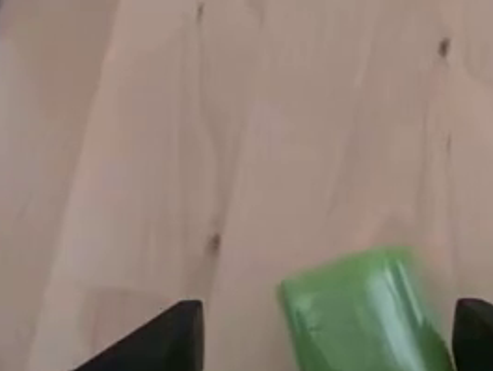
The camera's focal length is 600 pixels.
quick check: the small bright green charger block at pixel <369, 346> or the surface at <134, 103> closer to cam?
Answer: the small bright green charger block at pixel <369, 346>
Which of the surface at <443, 310> and the surface at <30, 277> is the camera farther from?
Answer: the surface at <30, 277>
Tell me how far into the scene the surface at <65, 211> sits, measured from the camera. (Unit: mm)
Answer: roughly 168 mm
Camera-to-surface at <382, 142> range? (Unit: mm)
Answer: roughly 147 mm
